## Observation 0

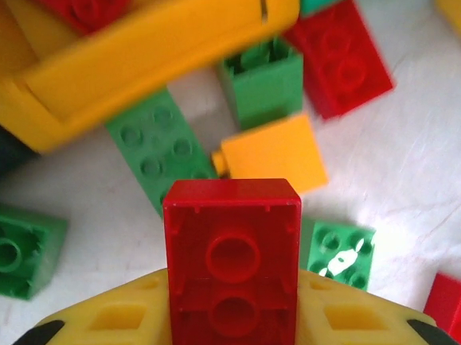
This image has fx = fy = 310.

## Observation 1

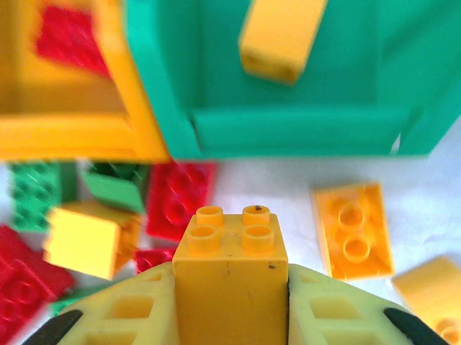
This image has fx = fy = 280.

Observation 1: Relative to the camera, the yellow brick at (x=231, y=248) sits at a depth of 0.082 meters.
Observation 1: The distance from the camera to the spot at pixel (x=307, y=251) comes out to 0.168 meters.
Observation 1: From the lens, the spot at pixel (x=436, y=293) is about 0.144 meters away.
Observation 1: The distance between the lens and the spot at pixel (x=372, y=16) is 0.152 meters.
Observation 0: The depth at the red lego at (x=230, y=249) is 0.077 meters.
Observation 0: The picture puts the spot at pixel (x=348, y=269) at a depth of 0.147 meters.
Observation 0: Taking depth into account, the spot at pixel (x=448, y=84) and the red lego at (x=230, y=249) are 0.167 meters apart.
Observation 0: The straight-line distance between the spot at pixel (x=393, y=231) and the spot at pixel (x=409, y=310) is 0.114 meters.
